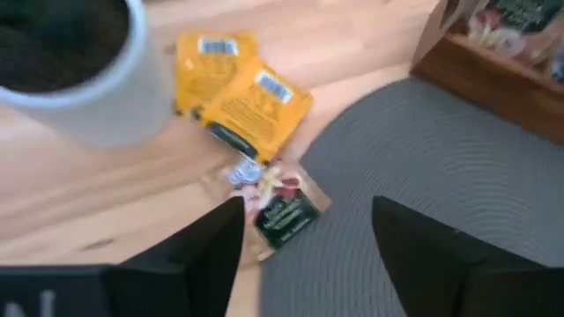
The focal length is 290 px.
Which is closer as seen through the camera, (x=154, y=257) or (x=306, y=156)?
(x=154, y=257)

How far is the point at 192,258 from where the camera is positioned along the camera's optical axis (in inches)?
2.42

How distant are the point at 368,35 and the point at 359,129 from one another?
95 mm

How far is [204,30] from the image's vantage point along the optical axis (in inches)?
9.63

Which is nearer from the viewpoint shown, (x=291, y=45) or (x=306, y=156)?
(x=306, y=156)

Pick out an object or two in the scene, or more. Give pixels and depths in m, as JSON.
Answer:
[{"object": "white plant pot", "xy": [79, 70], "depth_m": 0.154}]

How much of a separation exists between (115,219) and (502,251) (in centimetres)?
21.9

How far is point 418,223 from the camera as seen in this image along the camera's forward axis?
81 mm

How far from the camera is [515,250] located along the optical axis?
0.741 feet

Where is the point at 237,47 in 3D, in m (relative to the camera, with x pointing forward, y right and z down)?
(0.235, -0.039, -0.094)

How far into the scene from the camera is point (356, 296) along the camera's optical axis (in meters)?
0.204

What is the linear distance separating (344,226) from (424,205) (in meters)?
0.069

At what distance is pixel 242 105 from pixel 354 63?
0.109m

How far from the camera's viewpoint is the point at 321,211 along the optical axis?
0.214 meters

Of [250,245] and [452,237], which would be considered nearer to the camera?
[452,237]

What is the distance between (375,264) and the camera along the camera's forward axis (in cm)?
21.1

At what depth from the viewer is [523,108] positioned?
237 millimetres

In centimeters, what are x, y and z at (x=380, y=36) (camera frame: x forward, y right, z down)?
(26.3, 8.9, -11.6)
